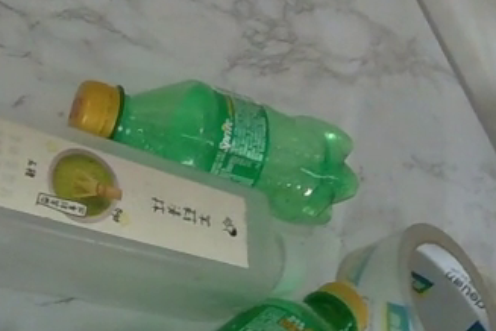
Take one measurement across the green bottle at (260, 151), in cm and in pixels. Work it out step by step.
Real size ≈ 15.6 cm
Edges: (94, 80), (355, 192)
Size in the image = √((355 - 94)² + (192 - 80)²) = 284 px
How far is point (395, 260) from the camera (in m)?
0.346
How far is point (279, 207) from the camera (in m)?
0.318
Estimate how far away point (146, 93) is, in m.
0.307
